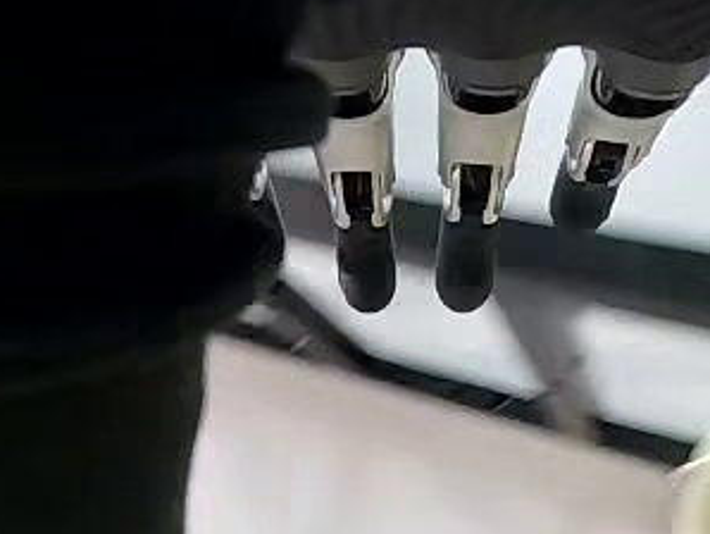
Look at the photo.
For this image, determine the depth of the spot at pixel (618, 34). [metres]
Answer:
0.074 metres
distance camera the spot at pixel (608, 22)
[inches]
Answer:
2.8 inches
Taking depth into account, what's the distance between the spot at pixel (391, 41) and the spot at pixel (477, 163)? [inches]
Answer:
2.4 inches
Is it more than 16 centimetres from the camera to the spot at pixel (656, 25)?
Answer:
no
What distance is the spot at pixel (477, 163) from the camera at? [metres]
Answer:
0.134 metres
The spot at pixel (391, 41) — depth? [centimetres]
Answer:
7.5 centimetres
